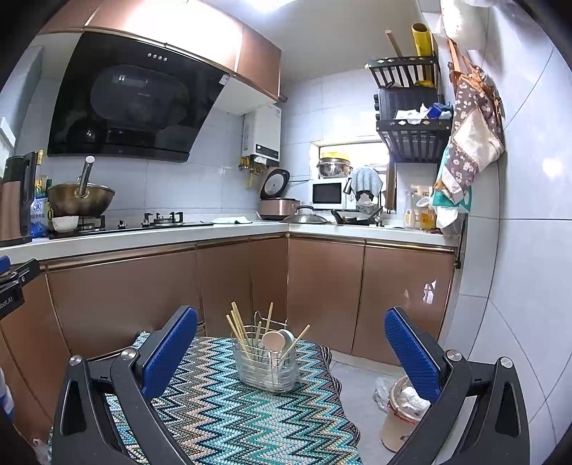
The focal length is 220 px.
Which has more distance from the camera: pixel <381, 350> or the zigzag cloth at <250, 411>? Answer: I'd go with pixel <381, 350>.
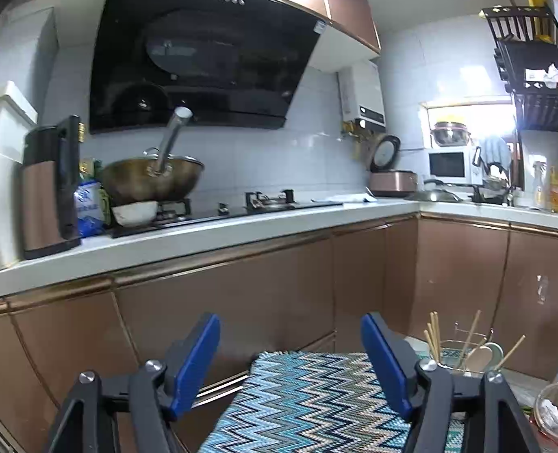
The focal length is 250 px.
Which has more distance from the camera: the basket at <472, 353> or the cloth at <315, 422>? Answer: I'd go with the cloth.
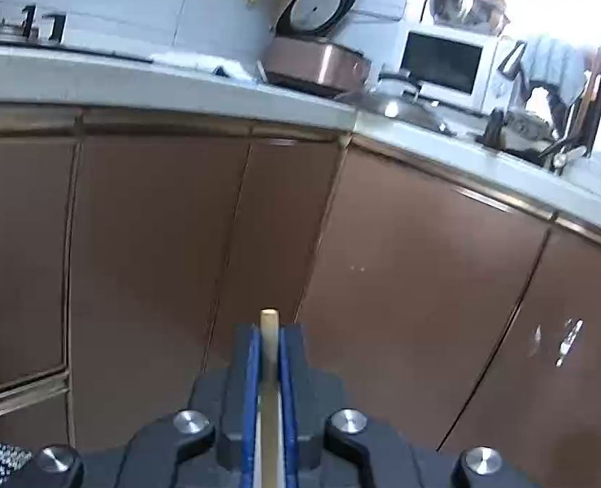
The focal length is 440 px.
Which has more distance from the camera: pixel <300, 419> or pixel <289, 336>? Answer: I'd go with pixel <289, 336>.
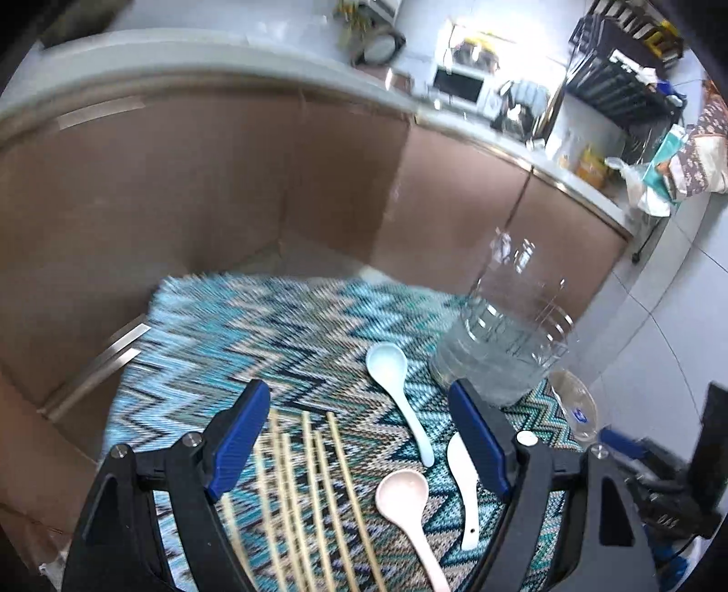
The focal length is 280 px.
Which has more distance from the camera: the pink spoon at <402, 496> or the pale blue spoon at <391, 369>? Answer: I'd go with the pale blue spoon.
